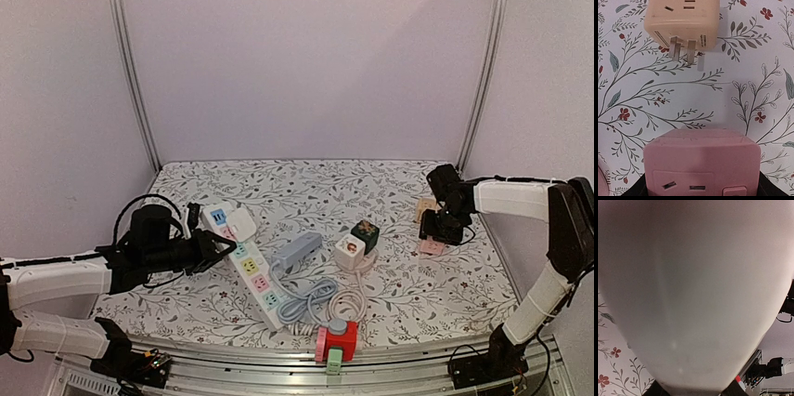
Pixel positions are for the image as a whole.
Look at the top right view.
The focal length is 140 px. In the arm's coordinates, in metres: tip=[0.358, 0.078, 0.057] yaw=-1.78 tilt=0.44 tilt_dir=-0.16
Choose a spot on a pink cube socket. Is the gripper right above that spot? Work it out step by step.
Pink cube socket: at (702, 159)
Where the gripper would land: (702, 147)
Offset right in the picture ≈ 0.002 m
Offset up in the picture ≈ 0.025 m, ignoring height (the point only appears below the landing spot because of the viewpoint)
Picture right, in the arm's axes = (cos(yaw), sin(yaw)) = (cos(-1.78), sin(-1.78)) = (-0.208, -0.978)
Picture up, in the arm's axes = (-sin(yaw), cos(yaw)) = (0.978, -0.208)
Move = offset right * picture right + offset up * picture up = 0.002 * (-0.208, -0.978) + 0.025 * (0.978, -0.208) = (0.024, -0.007) m
Goal = tip + move = (0.358, 0.078) + (0.024, -0.007) = (0.382, 0.071) m
Distance to move = sqrt(0.024^2 + (-0.007)^2) = 0.025 m
Lined up (within 0.02 m)? 0.025 >= 0.02, so no
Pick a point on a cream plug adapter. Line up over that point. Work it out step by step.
Cream plug adapter: at (683, 20)
Where the gripper would land: (702, 147)
Offset right in the picture ≈ -0.009 m
Offset up in the picture ≈ 0.105 m
Picture right, in the arm's axes = (cos(yaw), sin(yaw)) = (cos(-1.78), sin(-1.78)) = (-0.208, -0.978)
Picture up, in the arm's axes = (-sin(yaw), cos(yaw)) = (0.978, -0.208)
Move = offset right * picture right + offset up * picture up = -0.009 * (-0.208, -0.978) + 0.105 * (0.978, -0.208) = (0.105, -0.013) m
Goal = tip + move = (0.358, 0.078) + (0.105, -0.013) = (0.463, 0.065) m
Distance to move = sqrt(0.105^2 + (-0.013)^2) = 0.106 m
Lined up before the move (within 0.02 m)? 0.106 >= 0.02, so no
